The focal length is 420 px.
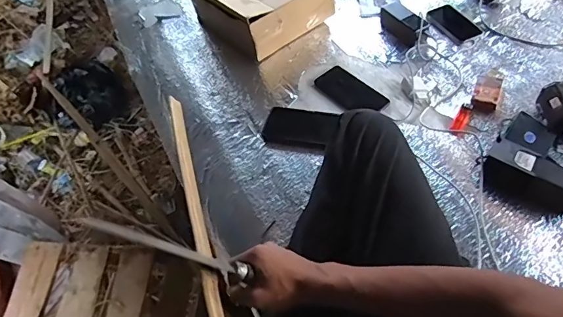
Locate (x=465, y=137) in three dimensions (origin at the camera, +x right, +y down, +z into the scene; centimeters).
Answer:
(34.5, -3.9, 73.9)

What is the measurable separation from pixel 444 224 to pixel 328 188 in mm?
165

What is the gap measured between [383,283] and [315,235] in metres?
0.141

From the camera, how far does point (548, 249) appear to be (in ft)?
1.960

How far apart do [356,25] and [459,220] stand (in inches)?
22.26

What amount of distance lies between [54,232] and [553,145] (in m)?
1.203

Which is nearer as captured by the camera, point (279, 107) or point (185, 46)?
point (279, 107)

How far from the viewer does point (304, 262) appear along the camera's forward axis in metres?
0.537

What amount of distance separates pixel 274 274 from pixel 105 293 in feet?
1.749

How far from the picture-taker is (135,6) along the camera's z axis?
1127mm

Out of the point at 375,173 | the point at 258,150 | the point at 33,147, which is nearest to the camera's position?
the point at 375,173

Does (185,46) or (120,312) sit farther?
(185,46)

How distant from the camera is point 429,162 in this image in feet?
2.326

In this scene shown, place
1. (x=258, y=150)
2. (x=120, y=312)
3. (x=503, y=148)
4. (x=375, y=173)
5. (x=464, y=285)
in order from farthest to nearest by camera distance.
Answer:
(x=120, y=312) → (x=258, y=150) → (x=503, y=148) → (x=375, y=173) → (x=464, y=285)

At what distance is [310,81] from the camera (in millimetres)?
869

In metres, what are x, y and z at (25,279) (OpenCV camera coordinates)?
(-0.511, 0.240, 0.957)

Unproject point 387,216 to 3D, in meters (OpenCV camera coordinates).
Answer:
(0.139, 0.074, 0.532)

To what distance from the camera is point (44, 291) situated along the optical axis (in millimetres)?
960

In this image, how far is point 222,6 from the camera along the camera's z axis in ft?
2.919

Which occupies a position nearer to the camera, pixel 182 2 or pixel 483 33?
pixel 483 33

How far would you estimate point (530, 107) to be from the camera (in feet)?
2.505

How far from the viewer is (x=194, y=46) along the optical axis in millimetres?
992

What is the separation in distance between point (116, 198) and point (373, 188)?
1.066m
